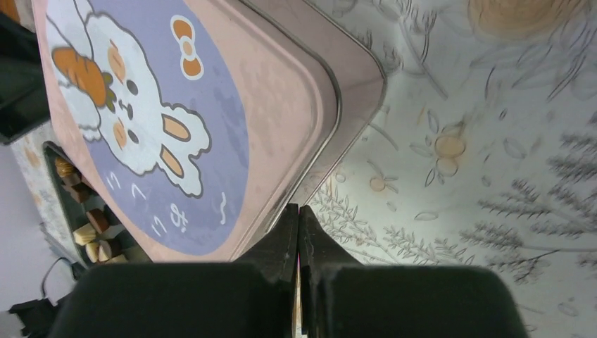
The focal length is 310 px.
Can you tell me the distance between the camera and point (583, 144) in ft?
0.362

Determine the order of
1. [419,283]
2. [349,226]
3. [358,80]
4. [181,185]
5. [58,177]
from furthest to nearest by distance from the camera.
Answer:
[58,177], [349,226], [181,185], [358,80], [419,283]

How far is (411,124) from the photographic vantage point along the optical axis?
0.472ft

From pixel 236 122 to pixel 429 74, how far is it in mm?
85

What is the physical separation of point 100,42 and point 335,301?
0.188 metres

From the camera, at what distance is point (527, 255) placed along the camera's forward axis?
134mm

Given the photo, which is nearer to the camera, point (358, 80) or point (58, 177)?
point (358, 80)

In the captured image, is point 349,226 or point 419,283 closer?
point 419,283

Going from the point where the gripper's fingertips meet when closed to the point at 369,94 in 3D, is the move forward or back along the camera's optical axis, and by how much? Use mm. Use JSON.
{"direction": "back", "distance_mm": 20}

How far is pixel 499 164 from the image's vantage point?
0.128 meters

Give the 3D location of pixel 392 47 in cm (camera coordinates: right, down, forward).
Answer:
(4.1, -5.6, 13.7)

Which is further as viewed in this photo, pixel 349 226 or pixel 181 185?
pixel 349 226

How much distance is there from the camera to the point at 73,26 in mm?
167

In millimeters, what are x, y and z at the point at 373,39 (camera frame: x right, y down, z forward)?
(33, -61, 140)

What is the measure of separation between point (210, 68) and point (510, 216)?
142 mm

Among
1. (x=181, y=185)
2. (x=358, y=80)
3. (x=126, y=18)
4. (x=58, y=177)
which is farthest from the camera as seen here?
(x=58, y=177)

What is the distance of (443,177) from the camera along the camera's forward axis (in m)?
0.144

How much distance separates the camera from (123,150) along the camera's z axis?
19.0 cm

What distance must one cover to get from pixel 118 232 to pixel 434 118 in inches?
17.93

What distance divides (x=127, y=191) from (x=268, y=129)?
5.75 inches

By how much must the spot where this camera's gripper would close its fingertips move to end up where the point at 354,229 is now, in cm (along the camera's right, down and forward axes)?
(3.3, 1.6, 3.6)

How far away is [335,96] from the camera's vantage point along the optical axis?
0.339ft

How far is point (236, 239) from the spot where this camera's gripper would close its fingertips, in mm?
36

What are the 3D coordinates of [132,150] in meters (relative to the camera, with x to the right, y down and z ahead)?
(-0.102, -0.013, 0.183)

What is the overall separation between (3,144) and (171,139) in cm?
18.5

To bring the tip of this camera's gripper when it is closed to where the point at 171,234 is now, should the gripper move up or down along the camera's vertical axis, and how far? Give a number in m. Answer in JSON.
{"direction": "down", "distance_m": 0.022}

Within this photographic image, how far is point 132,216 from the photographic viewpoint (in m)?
0.218
